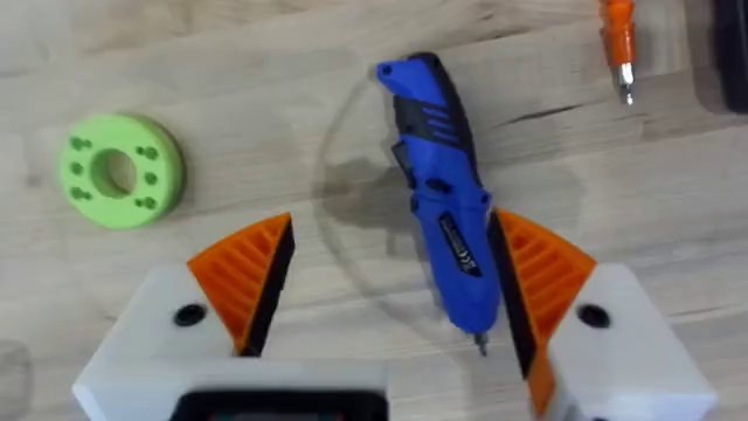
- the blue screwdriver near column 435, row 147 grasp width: 52 mm
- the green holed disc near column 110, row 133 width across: 91 mm
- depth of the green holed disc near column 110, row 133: 314 mm
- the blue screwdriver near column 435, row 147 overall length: 196 mm
